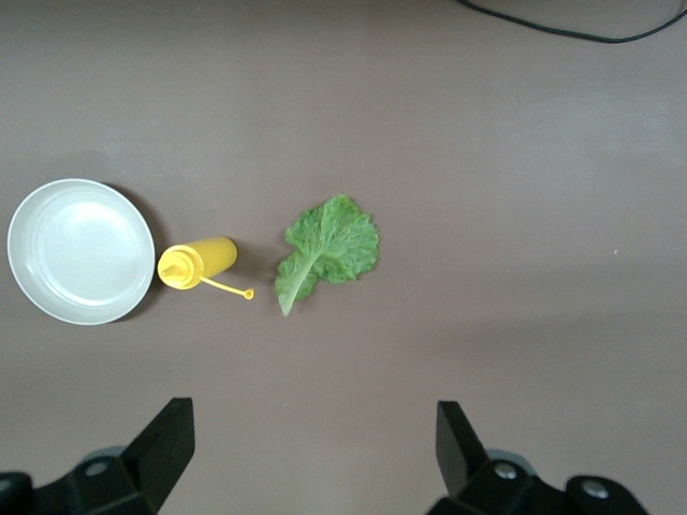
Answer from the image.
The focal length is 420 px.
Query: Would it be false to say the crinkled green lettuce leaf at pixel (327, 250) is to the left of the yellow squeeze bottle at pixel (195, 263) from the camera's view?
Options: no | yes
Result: yes
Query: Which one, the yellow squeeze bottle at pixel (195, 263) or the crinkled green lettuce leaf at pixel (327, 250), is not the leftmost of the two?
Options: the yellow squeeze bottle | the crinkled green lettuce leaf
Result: the crinkled green lettuce leaf
